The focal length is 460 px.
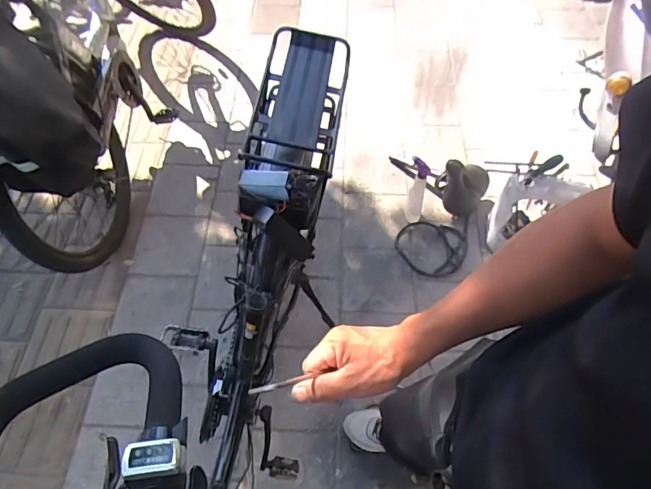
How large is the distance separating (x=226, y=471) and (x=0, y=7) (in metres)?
1.40

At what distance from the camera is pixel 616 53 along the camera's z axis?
1.85 m

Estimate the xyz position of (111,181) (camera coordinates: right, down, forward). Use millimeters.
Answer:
(-692, -205, 1492)

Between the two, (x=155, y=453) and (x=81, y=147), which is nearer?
(x=155, y=453)

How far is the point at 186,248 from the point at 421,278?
0.79 m

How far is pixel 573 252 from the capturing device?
0.41m

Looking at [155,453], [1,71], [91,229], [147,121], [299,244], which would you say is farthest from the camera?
[147,121]

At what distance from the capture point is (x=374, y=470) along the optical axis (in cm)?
116.1

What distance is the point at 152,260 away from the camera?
1560 mm

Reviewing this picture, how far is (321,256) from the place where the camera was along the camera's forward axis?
1496 mm

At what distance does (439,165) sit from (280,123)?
112.1 cm

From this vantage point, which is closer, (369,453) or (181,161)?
(369,453)

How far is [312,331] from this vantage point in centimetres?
137.0

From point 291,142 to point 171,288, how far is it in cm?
79.0

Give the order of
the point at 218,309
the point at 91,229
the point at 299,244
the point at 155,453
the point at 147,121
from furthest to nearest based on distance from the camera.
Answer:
the point at 147,121 > the point at 91,229 > the point at 218,309 > the point at 299,244 > the point at 155,453

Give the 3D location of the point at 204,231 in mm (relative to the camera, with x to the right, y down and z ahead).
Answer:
(-420, -44, 1597)

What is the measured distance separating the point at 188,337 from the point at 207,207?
77.6cm

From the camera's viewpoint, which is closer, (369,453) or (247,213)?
(247,213)

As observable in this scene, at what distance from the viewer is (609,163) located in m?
1.92

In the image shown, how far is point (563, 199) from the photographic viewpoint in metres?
1.45

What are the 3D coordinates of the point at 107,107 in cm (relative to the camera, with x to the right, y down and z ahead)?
(-80.9, -50.9, 171.0)

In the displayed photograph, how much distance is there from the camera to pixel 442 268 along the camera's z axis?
58.86 inches

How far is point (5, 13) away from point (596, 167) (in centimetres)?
221.4
